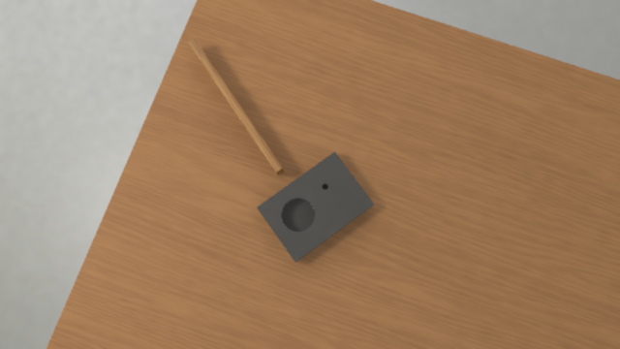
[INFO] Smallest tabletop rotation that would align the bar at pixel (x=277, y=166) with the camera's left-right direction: 56°
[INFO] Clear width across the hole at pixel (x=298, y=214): 3.5 cm
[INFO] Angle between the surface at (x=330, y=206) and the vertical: 90°
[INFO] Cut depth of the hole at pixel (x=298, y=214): 1.2 cm
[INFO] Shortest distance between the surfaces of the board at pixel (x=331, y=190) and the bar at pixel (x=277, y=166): 1.7 cm
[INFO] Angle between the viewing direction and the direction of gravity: 9°
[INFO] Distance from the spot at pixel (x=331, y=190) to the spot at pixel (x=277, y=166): 6.3 cm
